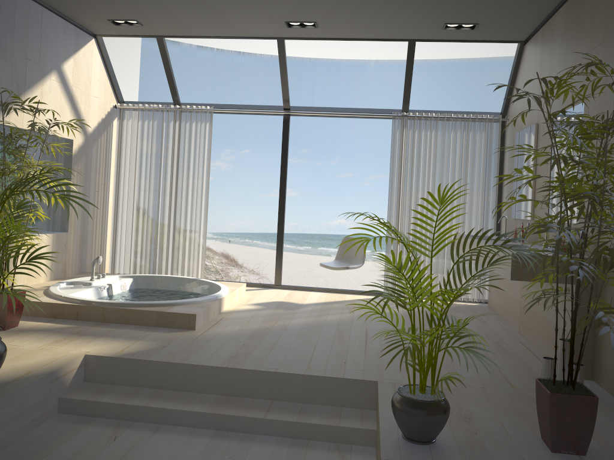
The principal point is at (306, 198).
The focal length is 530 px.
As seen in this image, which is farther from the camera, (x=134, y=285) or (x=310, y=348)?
(x=134, y=285)

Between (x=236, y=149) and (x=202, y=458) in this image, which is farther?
(x=236, y=149)

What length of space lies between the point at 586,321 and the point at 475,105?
14.3m

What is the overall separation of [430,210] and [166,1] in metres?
3.55

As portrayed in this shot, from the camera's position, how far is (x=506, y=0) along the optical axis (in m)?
4.30

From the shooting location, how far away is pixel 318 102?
54.2 feet

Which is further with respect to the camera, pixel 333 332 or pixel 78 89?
pixel 78 89

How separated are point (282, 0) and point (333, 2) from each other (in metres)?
0.44

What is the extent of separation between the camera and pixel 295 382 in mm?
3182

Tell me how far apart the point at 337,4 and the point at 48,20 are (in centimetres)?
274

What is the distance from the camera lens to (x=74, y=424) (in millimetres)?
2935

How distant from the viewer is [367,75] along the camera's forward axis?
16.4 metres

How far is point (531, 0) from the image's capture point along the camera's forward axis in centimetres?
428

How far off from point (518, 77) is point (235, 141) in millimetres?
11562

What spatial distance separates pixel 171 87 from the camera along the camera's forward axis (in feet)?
20.4

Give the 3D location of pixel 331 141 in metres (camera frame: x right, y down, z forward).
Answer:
(0.77, -1.78, 16.48)

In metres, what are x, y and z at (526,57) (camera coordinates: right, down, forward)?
(2.17, -1.39, 5.23)

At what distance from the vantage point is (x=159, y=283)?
5.72 m

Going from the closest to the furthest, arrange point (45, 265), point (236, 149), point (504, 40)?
1. point (45, 265)
2. point (504, 40)
3. point (236, 149)

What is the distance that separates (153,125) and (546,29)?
4.31 metres

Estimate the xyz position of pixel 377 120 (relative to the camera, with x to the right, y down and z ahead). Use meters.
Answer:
(2.17, -2.39, 16.33)

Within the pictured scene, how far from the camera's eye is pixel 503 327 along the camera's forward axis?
4779 mm

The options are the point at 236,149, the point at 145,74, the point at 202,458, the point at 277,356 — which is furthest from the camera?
the point at 236,149
